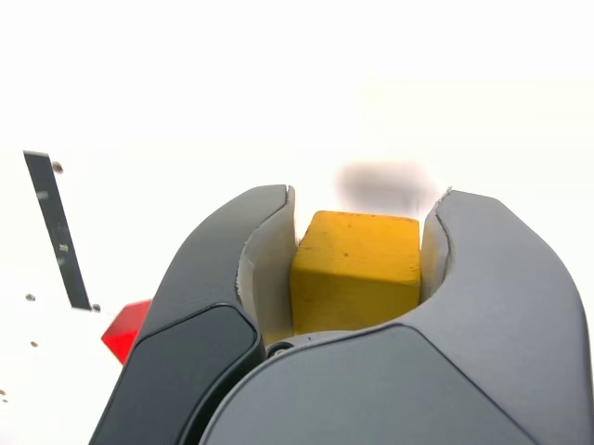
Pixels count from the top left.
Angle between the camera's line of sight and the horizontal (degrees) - 60°
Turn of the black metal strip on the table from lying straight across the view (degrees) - 86°
